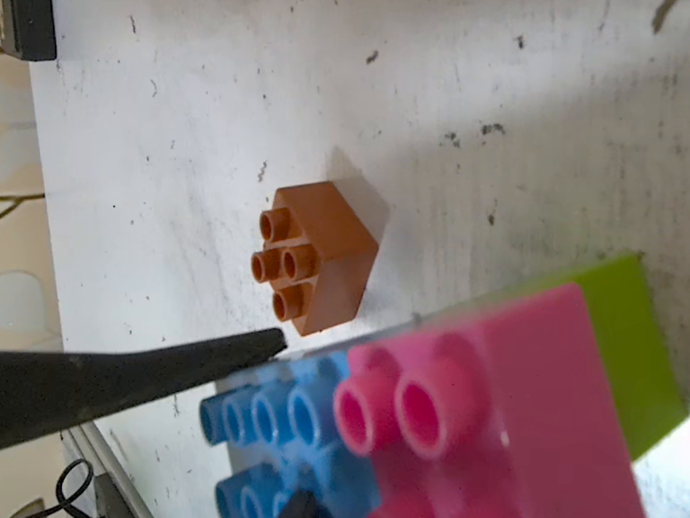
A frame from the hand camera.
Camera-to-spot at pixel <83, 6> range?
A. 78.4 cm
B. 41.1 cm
B
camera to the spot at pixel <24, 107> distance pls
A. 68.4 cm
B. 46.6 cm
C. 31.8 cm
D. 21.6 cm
A
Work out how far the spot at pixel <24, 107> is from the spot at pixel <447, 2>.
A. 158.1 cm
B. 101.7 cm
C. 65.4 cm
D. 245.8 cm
C
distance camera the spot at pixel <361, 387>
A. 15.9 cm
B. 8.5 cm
B
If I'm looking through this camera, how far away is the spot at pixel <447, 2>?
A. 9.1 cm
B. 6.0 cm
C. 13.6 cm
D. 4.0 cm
C
